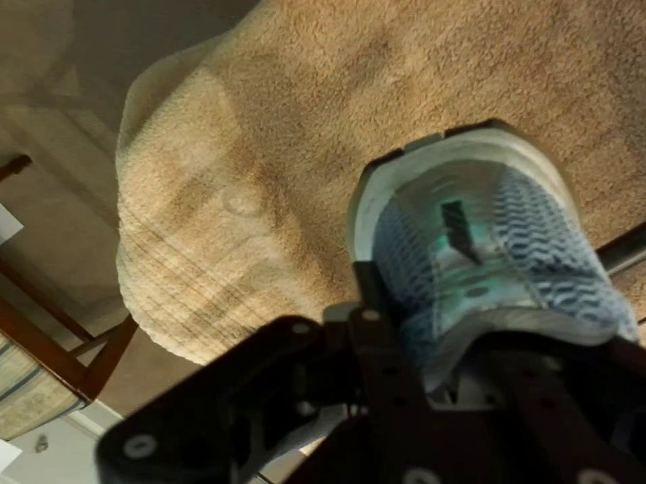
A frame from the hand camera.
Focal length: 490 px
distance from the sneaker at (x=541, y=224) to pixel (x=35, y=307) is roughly 148.4 cm
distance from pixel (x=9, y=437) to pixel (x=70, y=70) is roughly 82.9 cm
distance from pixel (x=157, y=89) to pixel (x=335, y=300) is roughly 22.7 cm
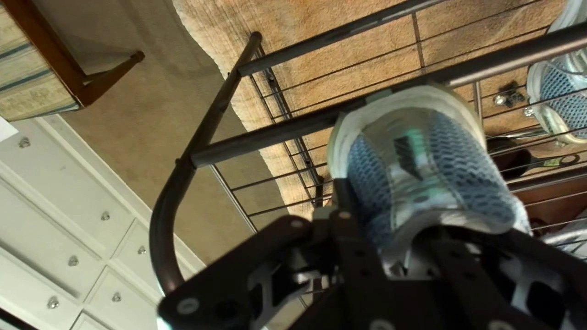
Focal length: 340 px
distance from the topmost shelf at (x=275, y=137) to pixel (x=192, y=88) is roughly 128.3 cm
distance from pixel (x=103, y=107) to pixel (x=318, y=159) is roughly 126.2 cm
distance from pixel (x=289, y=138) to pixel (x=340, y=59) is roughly 33.1 cm
